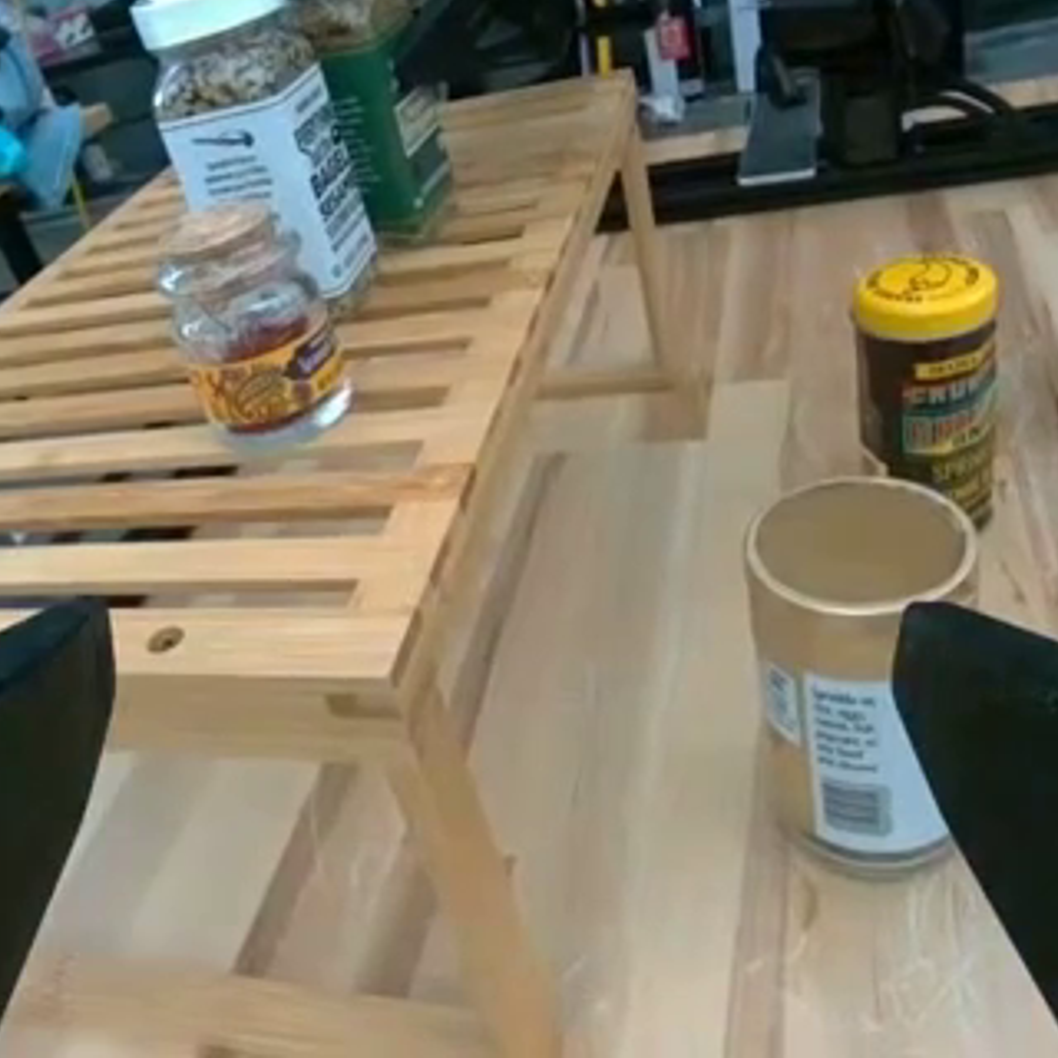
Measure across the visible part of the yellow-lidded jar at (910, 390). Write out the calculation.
Actual size ≈ 4.8 cm
Edge pixels: (861, 390), (993, 390)
Size in the image = 993 - 861 = 132 px
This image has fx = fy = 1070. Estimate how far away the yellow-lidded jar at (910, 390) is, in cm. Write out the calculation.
Distance = focal length * actual size / size in the image = 1070 * 4.8 / 132 = 38.9 cm
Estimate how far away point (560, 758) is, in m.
0.415
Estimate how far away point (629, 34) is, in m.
0.414
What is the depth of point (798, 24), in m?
0.656
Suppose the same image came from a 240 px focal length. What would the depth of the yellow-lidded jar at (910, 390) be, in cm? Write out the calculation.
Distance = focal length * actual size / size in the image = 240 * 4.8 / 132 = 8.7 cm
